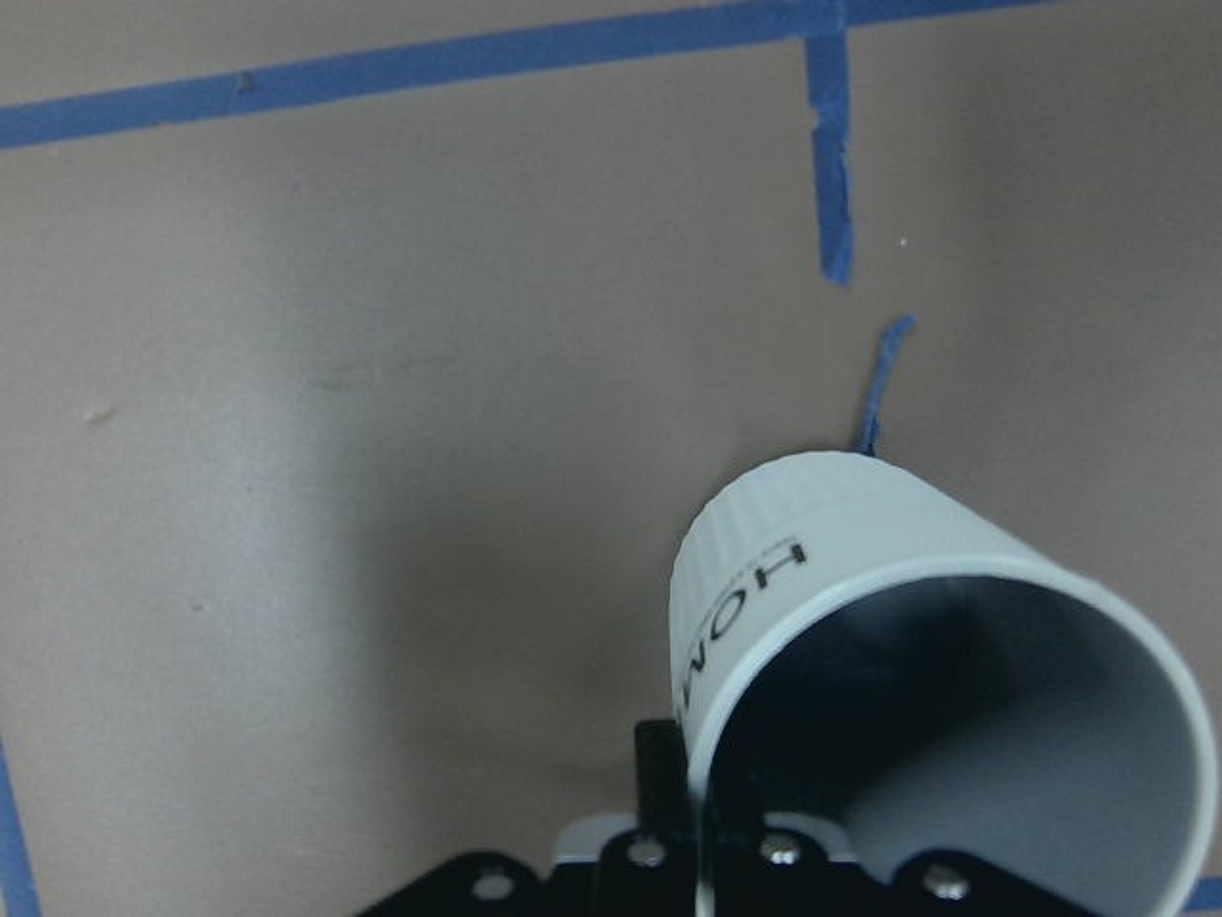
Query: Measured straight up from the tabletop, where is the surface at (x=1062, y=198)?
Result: Its height is 0.0 centimetres.
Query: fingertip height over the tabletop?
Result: I'd estimate 7.1 centimetres.
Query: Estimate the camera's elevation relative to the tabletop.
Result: It's 22.0 centimetres up.
